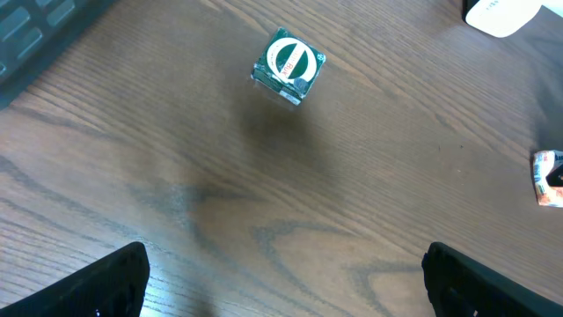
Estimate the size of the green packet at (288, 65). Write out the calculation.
True size ≈ 6.3 cm
Edges: (263, 50), (313, 81)
Size in pixels = √((313 - 263)² + (81 - 50)²) = 59 px
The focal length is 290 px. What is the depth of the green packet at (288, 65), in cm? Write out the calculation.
Distance = focal length × true size / size in pixels = 290 × 6.3 / 59 = 31.0 cm
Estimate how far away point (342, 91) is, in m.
0.348
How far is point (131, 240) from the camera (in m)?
0.244
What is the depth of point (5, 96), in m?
0.234
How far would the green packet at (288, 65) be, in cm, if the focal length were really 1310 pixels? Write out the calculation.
Distance = focal length × true size / size in pixels = 1310 × 6.3 / 59 = 139.9 cm
